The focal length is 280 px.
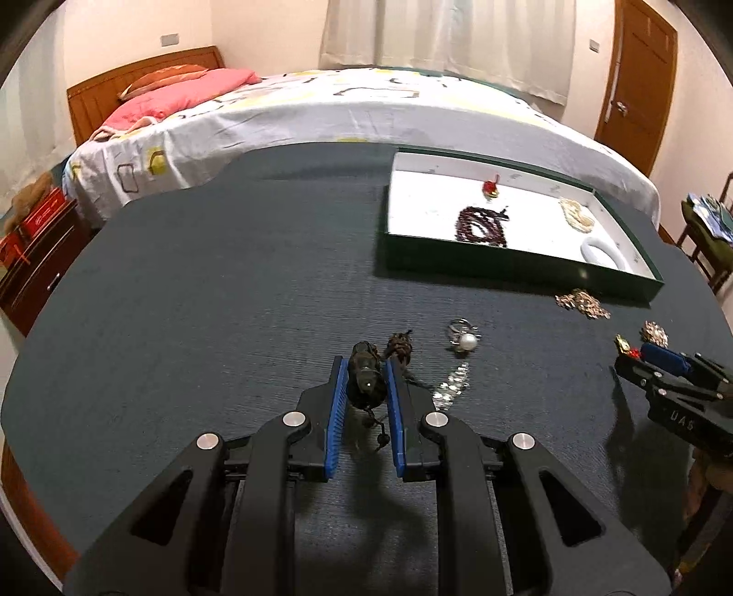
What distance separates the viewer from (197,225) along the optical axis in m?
0.279

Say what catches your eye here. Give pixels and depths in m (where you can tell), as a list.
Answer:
- dark cloth table (206, 298): 0.205 m
- dark bead pendant (365, 383): 0.108 m
- brown door (639, 83)
- sparkly silver brooch (454, 383): 0.155 m
- pearl ring (465, 338)

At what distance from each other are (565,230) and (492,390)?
0.252m

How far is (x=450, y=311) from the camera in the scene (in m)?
0.200

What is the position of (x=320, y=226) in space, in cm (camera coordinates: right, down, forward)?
(-4.5, -6.8, 26.8)

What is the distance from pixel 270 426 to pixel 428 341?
0.430 feet

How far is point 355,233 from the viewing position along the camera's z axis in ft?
0.858

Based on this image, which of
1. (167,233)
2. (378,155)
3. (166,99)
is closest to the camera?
(167,233)

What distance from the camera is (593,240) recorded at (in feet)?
0.869

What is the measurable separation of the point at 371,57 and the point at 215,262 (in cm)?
184.7

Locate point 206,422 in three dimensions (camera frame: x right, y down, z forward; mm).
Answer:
(-98, 77, 140)

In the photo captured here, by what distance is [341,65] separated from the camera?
1372 mm

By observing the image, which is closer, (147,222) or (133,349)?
(133,349)

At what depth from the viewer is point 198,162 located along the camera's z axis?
55.0cm

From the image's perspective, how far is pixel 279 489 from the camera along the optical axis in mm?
50

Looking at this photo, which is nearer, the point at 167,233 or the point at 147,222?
the point at 167,233

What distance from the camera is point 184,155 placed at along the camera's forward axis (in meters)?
0.540

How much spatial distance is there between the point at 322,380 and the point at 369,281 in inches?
3.46
